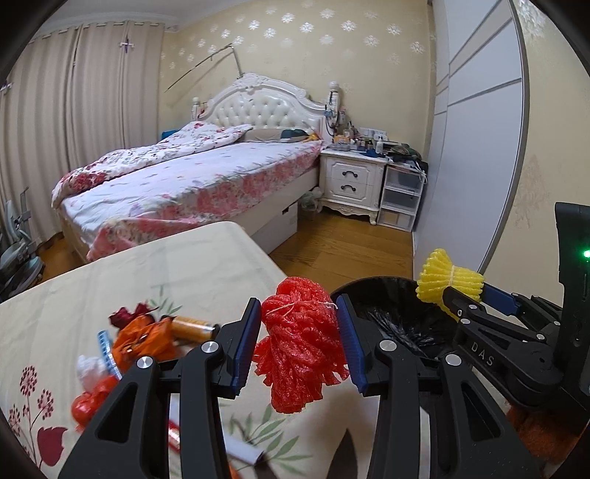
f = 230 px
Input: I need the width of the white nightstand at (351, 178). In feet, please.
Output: approximately 1.7 ft
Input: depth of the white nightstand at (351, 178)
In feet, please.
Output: approximately 5.6 ft
